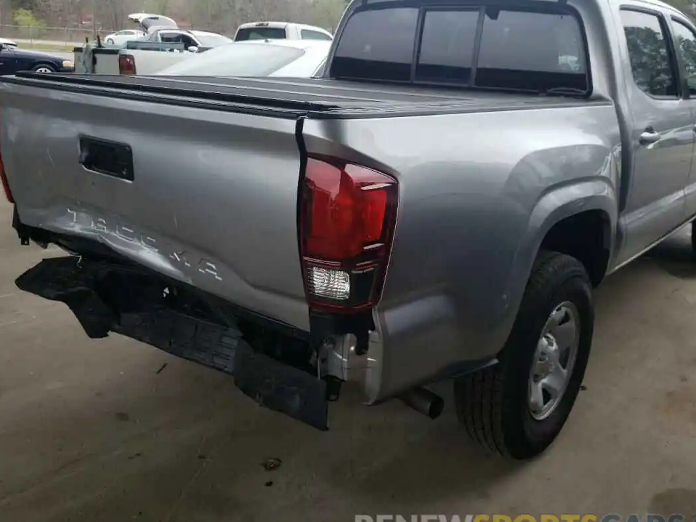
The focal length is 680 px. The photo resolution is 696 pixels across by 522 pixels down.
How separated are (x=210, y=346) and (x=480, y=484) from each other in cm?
122

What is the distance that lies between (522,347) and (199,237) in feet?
4.02

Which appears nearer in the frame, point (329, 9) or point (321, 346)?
point (321, 346)

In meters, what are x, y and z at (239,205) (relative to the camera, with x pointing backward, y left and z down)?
(-1.99, 0.32, -0.16)

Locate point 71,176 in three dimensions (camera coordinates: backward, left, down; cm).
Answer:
(-256, 103, -32)

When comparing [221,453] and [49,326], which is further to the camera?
[49,326]

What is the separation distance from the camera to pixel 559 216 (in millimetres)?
2511

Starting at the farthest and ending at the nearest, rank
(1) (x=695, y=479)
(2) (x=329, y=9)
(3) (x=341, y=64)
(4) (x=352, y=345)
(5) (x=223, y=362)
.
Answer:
(2) (x=329, y=9) > (3) (x=341, y=64) > (1) (x=695, y=479) > (5) (x=223, y=362) > (4) (x=352, y=345)

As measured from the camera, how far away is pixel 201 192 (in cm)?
209

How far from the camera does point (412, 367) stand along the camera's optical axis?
6.65 feet

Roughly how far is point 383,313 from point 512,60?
203 centimetres

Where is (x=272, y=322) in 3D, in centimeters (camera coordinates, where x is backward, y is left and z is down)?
(-206, 23, 19)

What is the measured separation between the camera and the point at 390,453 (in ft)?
9.58

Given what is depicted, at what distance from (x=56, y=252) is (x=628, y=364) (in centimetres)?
414

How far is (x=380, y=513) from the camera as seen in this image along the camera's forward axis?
2.55 m

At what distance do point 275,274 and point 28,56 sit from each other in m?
17.7

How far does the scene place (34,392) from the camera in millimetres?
3335

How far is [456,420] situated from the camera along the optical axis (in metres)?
3.19

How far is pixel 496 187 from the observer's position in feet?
7.17

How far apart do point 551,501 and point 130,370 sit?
2190 mm

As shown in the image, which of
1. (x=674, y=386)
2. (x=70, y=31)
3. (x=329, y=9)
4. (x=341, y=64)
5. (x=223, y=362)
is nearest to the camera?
(x=223, y=362)

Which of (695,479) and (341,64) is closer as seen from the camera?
(695,479)

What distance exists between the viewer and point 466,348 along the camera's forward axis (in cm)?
220
